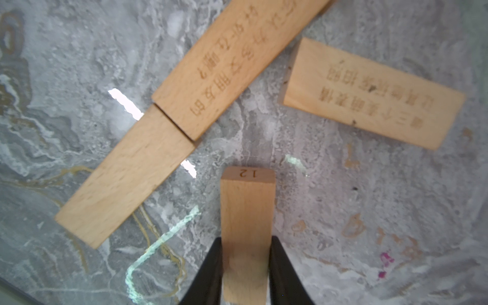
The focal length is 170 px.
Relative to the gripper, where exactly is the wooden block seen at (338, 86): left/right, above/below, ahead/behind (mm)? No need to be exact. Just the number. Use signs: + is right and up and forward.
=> (38, 78, 11)
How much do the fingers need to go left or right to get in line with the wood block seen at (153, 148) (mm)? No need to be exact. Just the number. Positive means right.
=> -40
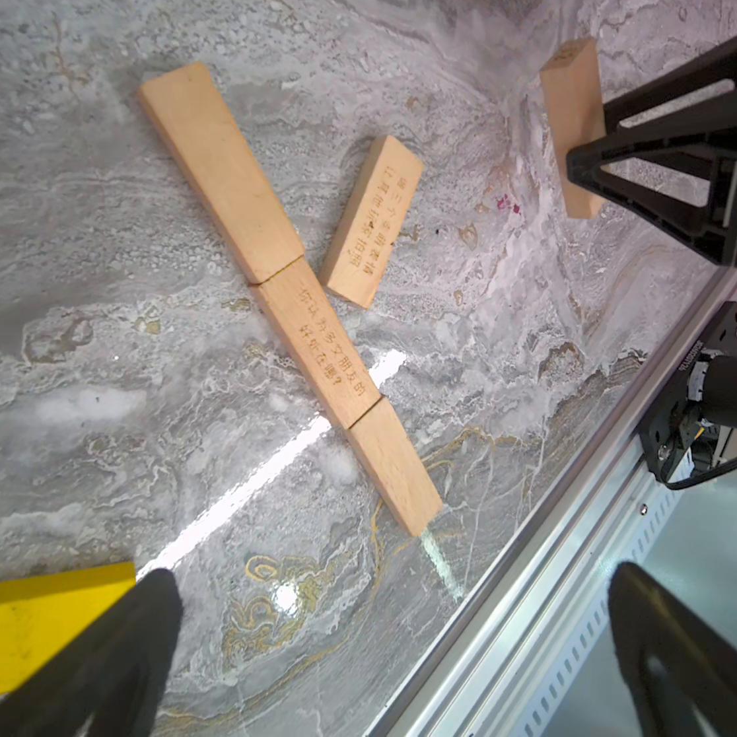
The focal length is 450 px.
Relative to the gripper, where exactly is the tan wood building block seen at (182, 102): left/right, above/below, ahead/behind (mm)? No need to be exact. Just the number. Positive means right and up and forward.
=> (-76, 85, 114)
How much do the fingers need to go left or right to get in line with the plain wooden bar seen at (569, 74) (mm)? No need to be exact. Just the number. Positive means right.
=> 75
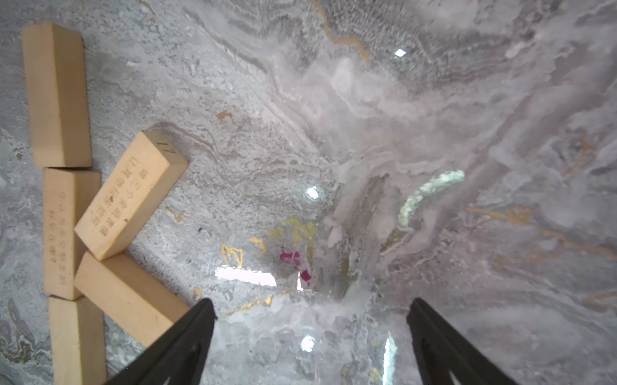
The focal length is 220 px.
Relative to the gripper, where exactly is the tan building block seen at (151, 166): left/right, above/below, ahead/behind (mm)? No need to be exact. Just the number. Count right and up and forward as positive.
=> (-84, 46, 44)
